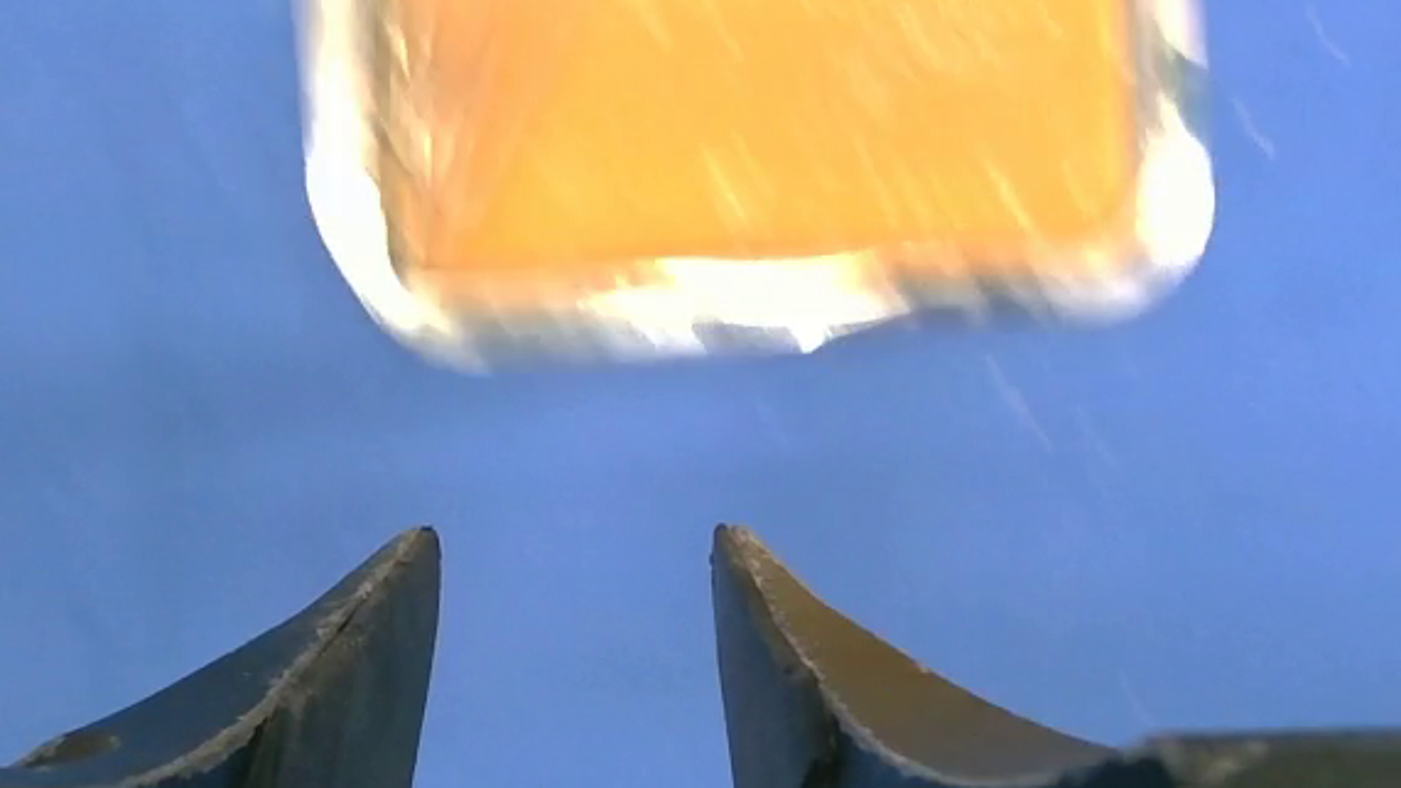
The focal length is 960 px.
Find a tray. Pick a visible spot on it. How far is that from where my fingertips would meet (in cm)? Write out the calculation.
Where the fingertips would meet: at (578, 539), depth ~ 14.8 cm
Tray: at (749, 55), depth ~ 28.4 cm
Forward = object depth - fingertip depth = 28.4 - 14.8 = 13.6 cm
Right of the fingertips ~ 4.3 cm
Down from the fingertips ~ -12.1 cm
Total distance = sqrt(forward**2 + right**2 + down**2) = sqrt(13.6**2 + 4.3**2 + (-12.1)**2) = 18.7 cm
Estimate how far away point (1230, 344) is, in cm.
30.8
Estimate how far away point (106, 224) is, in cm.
26.5
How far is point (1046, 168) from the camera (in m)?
0.295
